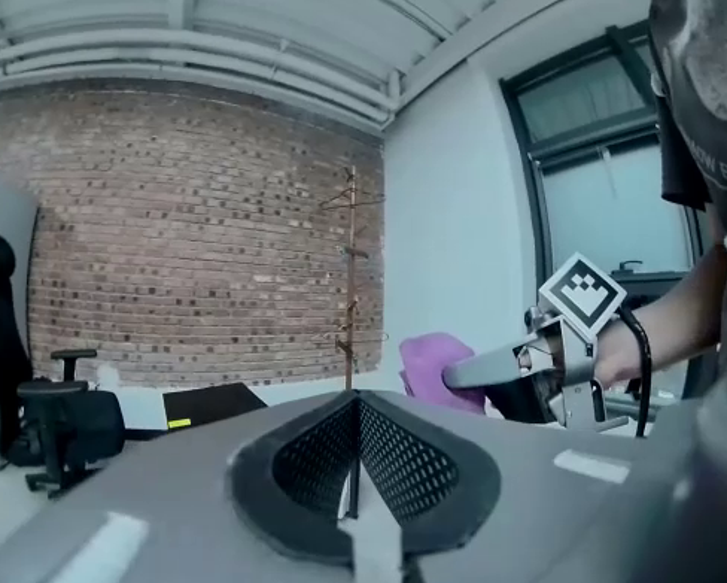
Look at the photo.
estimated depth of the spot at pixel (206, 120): 114.6 cm.
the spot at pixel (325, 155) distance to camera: 165.8 cm.
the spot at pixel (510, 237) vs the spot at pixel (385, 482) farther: The spot at pixel (510, 237).
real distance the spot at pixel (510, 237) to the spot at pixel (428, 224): 61.2 cm.
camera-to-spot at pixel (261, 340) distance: 142.1 cm.
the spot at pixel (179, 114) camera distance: 103.4 cm.
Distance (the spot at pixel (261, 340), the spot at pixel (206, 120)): 163.6 cm.
